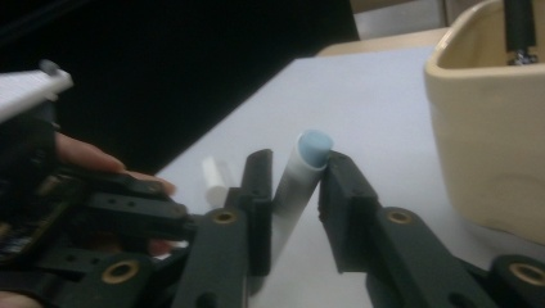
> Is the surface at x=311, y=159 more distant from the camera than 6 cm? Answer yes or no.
Yes
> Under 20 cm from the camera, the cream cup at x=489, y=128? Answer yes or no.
Yes
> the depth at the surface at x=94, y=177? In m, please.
0.146 m
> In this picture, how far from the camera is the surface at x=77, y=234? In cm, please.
13.5 cm
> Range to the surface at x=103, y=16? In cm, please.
84.5 cm
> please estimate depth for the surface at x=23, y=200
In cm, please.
12.4 cm
